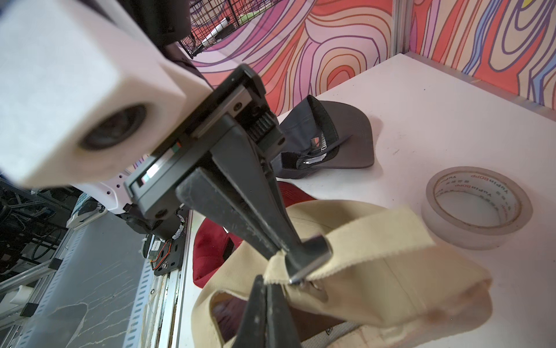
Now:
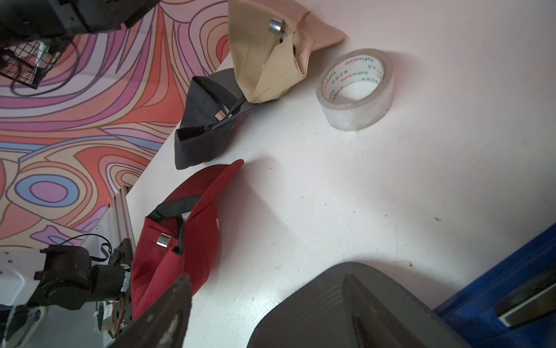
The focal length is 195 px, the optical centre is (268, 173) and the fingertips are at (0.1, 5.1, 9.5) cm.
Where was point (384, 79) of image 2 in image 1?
[513, 222]
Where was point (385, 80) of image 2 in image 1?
[514, 224]
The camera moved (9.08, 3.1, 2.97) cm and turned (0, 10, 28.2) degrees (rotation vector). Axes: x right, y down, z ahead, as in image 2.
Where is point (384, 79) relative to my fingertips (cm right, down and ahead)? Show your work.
Same point in image 1: (513, 222)
Lens distortion: small
Corrected for the turn = (513, 222) rotated by (0, -10, -28.2) degrees = (436, 120)
Parallax in x = 436 - 384 = 52 px
Pixels from centre = 436 - 268 = 168 px
Depth = (focal length * move right - pixels from centre * move ahead) / parallax = (195 * 9.08 - 168 * 2.97) / 52 = (1770.6 - 498.96) / 52 = 1271.64 / 52 = 24.5 cm
Right of the camera ~ 14.7 cm
Down from the camera ~ -11.0 cm
Offset = (right, down, depth) - fingertips = (14.7, -11.0, 24.5) - (0.1, 5.1, 9.5) = (14.6, -16.1, 15.0) cm
Between the fingers? no
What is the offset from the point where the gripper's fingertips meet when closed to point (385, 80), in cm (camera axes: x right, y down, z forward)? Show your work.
Same point in image 1: (514, 224)
Lens distortion: small
Corrected for the turn = (514, 224) rotated by (0, -10, -28.2) degrees = (438, 121)
Parallax in x = 438 - 385 = 53 px
Pixels from centre = 438 - 268 = 170 px
Depth = (focal length * move right - pixels from centre * move ahead) / parallax = (195 * 9.08 - 170 * 2.97) / 53 = (1770.6 - 504.9) / 53 = 1265.7 / 53 = 23.9 cm
Right of the camera ~ 14.4 cm
Down from the camera ~ -10.6 cm
Offset = (right, down, depth) - fingertips = (14.4, -10.6, 23.9) - (0.1, 5.1, 9.5) = (14.3, -15.7, 14.4) cm
Between the fingers? no
